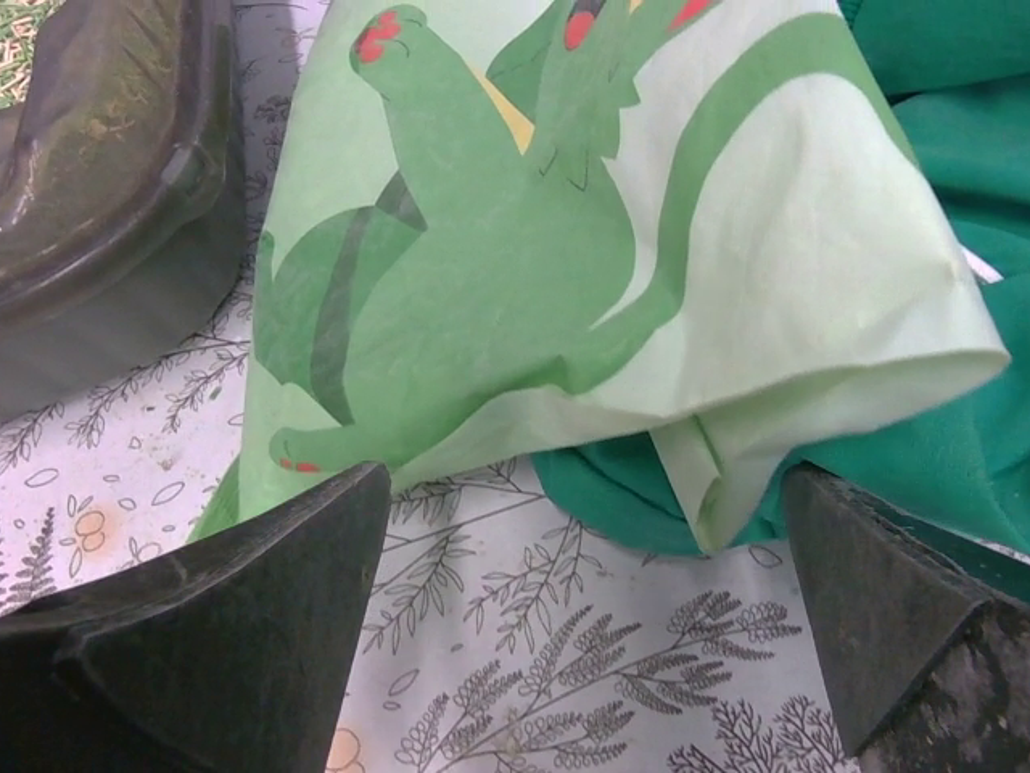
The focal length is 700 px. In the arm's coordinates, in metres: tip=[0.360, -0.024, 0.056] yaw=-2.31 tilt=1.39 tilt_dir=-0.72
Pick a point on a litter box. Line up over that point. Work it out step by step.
Litter box: pixel (71, 197)
Where the gripper would land: (594, 523)
Gap right in the image ≈ -0.130 m
Gap up in the image ≈ 0.072 m
Image right, in the arm's axes = (cos(yaw), sin(yaw)) = (cos(-2.31), sin(-2.31)) = (-0.674, -0.739)
Image up, in the arm's axes = (-sin(yaw), cos(yaw)) = (0.739, -0.674)
Move = gap right * image right + gap up * image up = -0.130 * (-0.674, -0.739) + 0.072 * (0.739, -0.674) = (0.141, 0.048) m
Target = tip + move = (0.360, -0.024) + (0.141, 0.048) = (0.501, 0.024) m
Length of the move = sqrt(0.141^2 + 0.048^2) = 0.149 m
Lined up already (within 0.02 m)? 0.149 >= 0.02, so no
